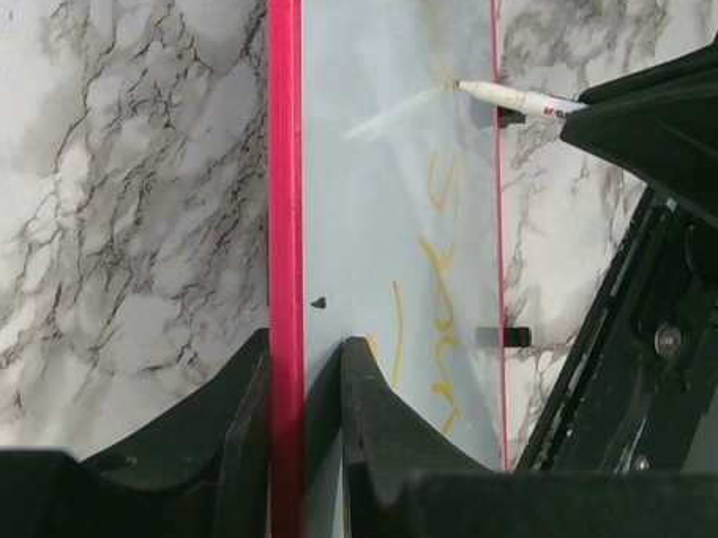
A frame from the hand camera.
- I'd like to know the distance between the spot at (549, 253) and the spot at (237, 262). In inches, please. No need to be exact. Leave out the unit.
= 9
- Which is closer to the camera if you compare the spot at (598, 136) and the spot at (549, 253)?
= spot at (598, 136)
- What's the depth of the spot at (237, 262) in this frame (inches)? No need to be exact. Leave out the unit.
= 13
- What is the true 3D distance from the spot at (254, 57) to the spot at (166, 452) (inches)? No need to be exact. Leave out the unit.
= 12
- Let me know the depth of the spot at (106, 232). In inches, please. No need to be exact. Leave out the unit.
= 12
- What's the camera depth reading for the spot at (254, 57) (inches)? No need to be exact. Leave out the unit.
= 14
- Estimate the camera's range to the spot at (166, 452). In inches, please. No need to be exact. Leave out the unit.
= 3
